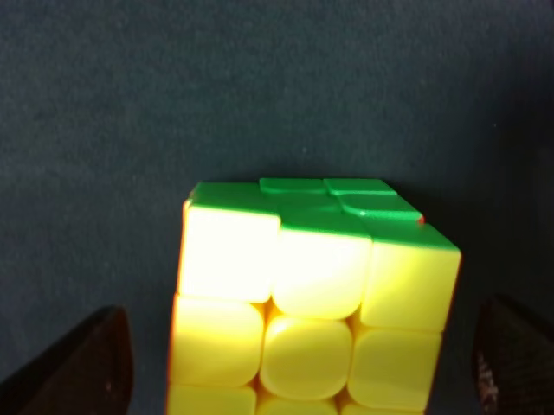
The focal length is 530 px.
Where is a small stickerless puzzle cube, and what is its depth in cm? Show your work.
Position in the image: (316, 283)
Edge pixels: (175, 296), (450, 298)
Span in the image = sqrt((450 - 175)**2 + (298 - 296)**2) = 275 px
Real span ~ 5.8 cm
Depth = focal length * real span / span in the image = 530 * 5.8 / 275 = 11.2 cm
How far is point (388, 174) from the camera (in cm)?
16.7
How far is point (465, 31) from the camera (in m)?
0.159
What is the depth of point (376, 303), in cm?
11.1
